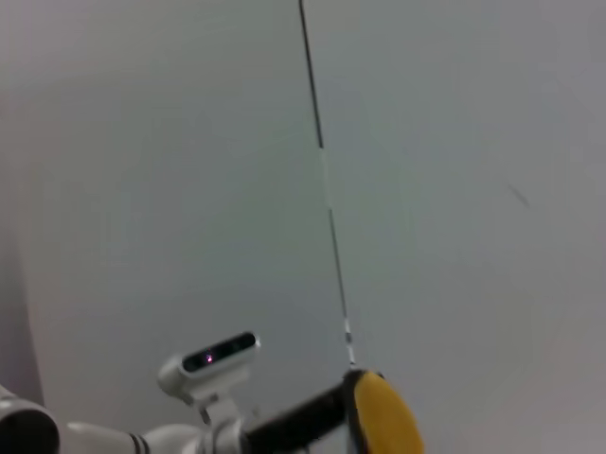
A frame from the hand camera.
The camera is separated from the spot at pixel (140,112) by 71.8 cm.
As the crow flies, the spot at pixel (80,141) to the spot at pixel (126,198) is 8.8 cm.
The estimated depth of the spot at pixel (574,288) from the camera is 77.5 cm.
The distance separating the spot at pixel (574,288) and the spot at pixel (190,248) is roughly 51.2 cm.
